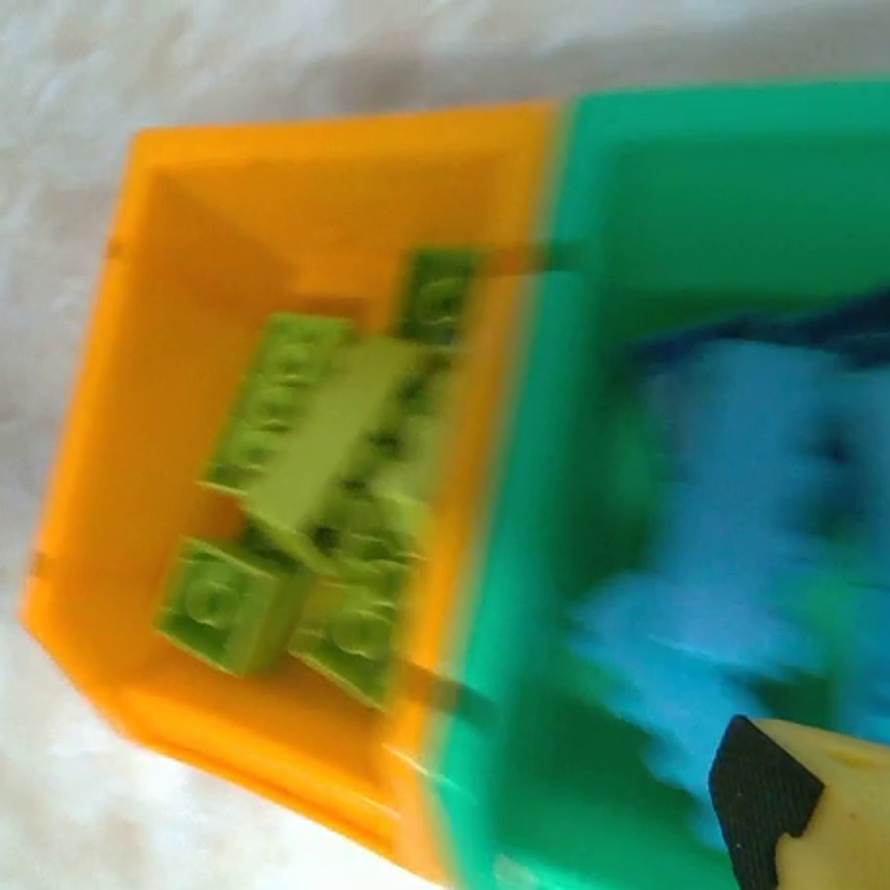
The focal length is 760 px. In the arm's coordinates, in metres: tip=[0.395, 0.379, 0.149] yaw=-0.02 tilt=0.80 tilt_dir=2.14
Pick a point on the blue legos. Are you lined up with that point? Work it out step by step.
Blue legos: at (749, 581)
Spot straight below the gripper: (503, 707)
Gap right in the image ≈ 0.044 m
Gap up in the image ≈ 0.023 m
Image right, in the arm's axes = (cos(yaw), sin(yaw)) = (cos(-0.02), sin(-0.02)) = (1.000, -0.020)
Image up, in the arm's axes = (-sin(yaw), cos(yaw)) = (0.020, 1.000)
Move = gap right × image right + gap up × image up = 0.044 × (1.000, -0.020) + 0.023 × (0.020, 1.000) = (0.044, 0.022) m
New position = tip + move = (0.395, 0.379) + (0.044, 0.022) = (0.439, 0.401) m
Length of the move = √(0.044² + 0.022²) = 0.049 m
Lined up (within 0.02 m)? 0.049 ≥ 0.02, so no
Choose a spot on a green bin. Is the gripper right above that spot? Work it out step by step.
Green bin: at (730, 194)
Spot straight below the gripper: (503, 707)
Gap right in the image ≈ 0.048 m
Gap up in the image ≈ 0.106 m
Image right, in the arm's axes = (cos(yaw), sin(yaw)) = (cos(-0.02), sin(-0.02)) = (1.000, -0.020)
Image up, in the arm's axes = (-sin(yaw), cos(yaw)) = (0.020, 1.000)
Move = gap right × image right + gap up × image up = 0.048 × (1.000, -0.020) + 0.106 × (0.020, 1.000) = (0.050, 0.105) m
New position = tip + move = (0.395, 0.379) + (0.050, 0.105) = (0.445, 0.484) m
Length of the move = √(0.050² + 0.105²) = 0.116 m
Lined up (within 0.02 m)? 0.116 ≥ 0.02, so no
